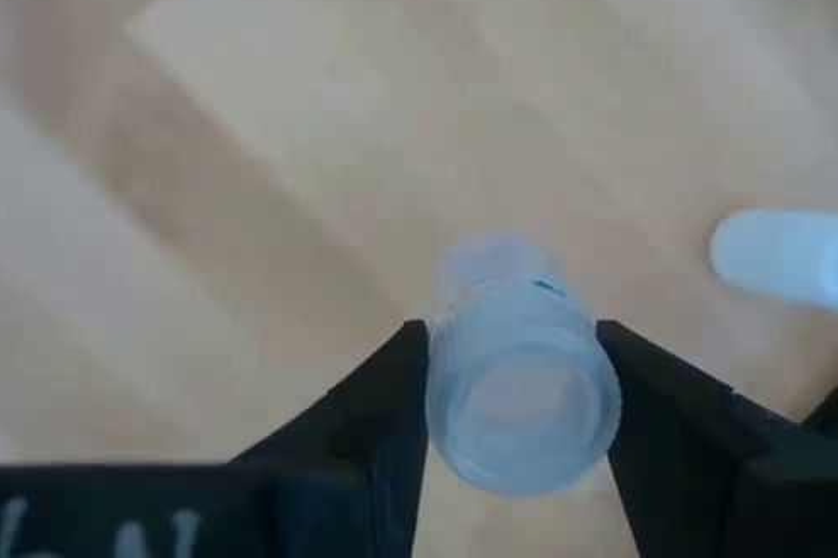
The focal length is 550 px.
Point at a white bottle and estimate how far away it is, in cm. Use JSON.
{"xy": [806, 262], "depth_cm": 18.9}
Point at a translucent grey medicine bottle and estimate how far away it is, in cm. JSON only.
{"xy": [521, 392], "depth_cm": 8.7}
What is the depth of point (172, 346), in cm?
20.7
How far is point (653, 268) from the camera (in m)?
0.237
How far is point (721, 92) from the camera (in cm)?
23.2
